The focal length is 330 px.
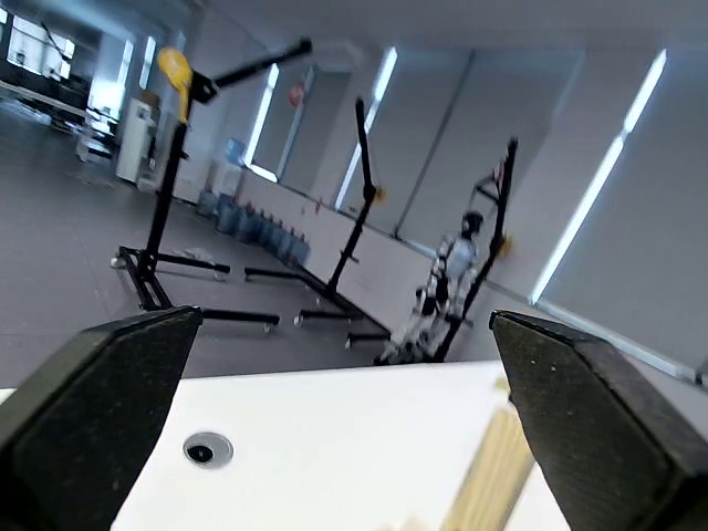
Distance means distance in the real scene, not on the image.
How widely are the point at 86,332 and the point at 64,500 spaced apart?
3.0 centimetres

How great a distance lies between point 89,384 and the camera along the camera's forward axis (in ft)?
0.190

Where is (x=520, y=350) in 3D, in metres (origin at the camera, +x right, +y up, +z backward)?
(0.041, -0.015, -0.083)

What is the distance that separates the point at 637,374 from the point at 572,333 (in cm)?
1.4

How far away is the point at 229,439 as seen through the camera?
16.94 inches

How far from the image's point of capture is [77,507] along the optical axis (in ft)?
0.178

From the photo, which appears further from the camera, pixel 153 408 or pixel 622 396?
pixel 153 408

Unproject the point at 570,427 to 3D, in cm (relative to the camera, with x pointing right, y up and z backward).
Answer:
(4.2, -2.6, -6.5)

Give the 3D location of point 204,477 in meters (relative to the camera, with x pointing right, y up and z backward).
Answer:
(-0.164, -0.205, -0.368)

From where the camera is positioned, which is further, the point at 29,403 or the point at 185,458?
the point at 185,458

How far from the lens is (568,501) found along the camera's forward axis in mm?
65

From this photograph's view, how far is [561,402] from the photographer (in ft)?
0.222

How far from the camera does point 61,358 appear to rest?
0.196ft

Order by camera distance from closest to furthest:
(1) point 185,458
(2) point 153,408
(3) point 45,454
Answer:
1. (3) point 45,454
2. (2) point 153,408
3. (1) point 185,458

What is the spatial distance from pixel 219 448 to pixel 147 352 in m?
0.400

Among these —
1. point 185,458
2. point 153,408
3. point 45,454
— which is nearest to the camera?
point 45,454

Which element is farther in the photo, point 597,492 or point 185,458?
point 185,458

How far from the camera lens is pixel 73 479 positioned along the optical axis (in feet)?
0.175

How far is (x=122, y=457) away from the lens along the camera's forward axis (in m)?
0.067

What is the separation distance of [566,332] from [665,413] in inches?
0.91

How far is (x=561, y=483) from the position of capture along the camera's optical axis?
0.219 ft

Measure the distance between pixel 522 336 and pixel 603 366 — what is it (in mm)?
22

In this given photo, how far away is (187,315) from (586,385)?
93 millimetres
